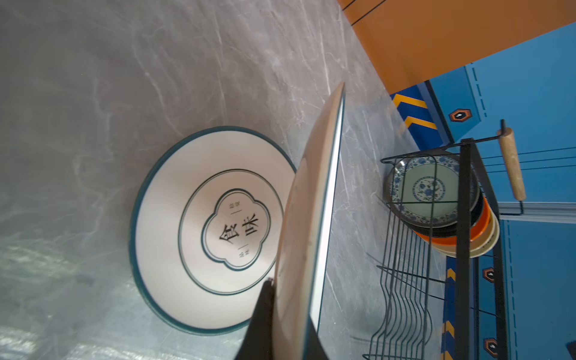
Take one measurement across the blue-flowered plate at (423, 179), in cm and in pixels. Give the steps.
Physical size ~ 13.8 cm
Edge pixels: (421, 157), (421, 226)
Size in pixels = 226 - 157 = 69 px
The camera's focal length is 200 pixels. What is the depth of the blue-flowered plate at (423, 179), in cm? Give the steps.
Distance = focal length * physical size / size in pixels = 200 * 13.8 / 69 = 40.0 cm
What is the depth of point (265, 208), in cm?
22.7
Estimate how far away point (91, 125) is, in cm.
16.4
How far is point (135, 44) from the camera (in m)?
0.19
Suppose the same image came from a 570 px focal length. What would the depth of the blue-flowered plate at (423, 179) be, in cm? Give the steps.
Distance = focal length * physical size / size in pixels = 570 * 13.8 / 69 = 114.0 cm
